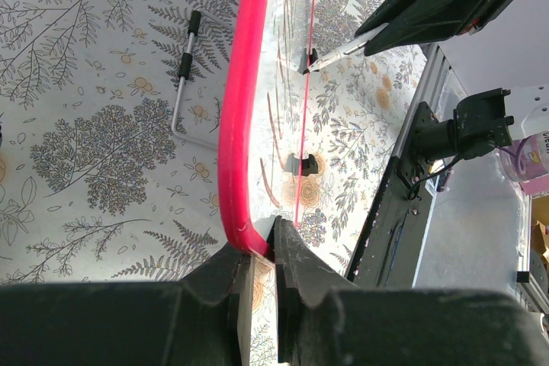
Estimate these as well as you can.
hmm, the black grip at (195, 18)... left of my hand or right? Left.
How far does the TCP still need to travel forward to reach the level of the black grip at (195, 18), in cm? 27.8 cm.
